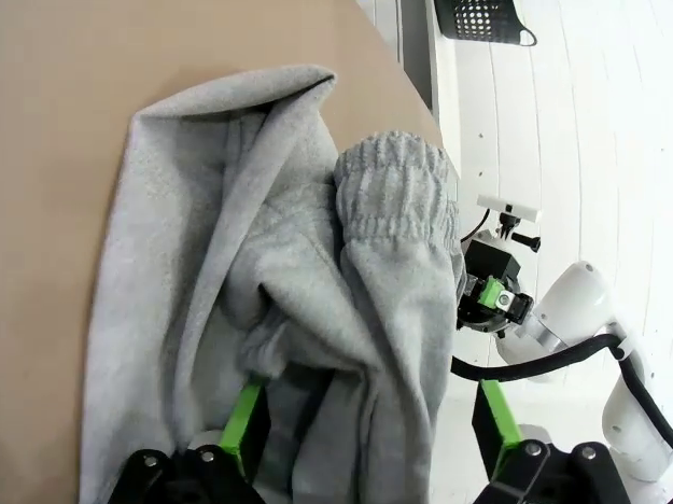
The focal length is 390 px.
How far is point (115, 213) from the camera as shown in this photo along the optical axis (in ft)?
0.316

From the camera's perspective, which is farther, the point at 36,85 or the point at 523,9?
the point at 523,9

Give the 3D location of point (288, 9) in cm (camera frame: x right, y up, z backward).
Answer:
(-2.5, 12.7, -17.5)

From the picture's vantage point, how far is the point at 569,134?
1.447 m

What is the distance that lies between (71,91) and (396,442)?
0.133 metres

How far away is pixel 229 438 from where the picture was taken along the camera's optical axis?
0.095 m

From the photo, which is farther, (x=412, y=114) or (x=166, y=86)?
(x=412, y=114)

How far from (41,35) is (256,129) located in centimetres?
8.3

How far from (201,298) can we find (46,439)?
6.4 cm

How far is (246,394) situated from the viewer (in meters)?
0.119

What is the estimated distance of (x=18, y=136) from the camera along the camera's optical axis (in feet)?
0.217

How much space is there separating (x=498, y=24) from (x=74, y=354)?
1.020 meters

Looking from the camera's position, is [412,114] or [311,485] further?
[412,114]

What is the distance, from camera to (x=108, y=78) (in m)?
0.088

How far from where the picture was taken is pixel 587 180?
1.450 m

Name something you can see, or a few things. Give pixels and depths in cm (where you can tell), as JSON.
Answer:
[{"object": "black mesh basket", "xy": [484, 13]}, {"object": "training pants", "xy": [260, 241], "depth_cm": 11.7}]

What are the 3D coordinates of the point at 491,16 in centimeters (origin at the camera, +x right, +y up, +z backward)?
(37.9, 57.3, -77.5)

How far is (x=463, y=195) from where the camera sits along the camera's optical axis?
162.4cm
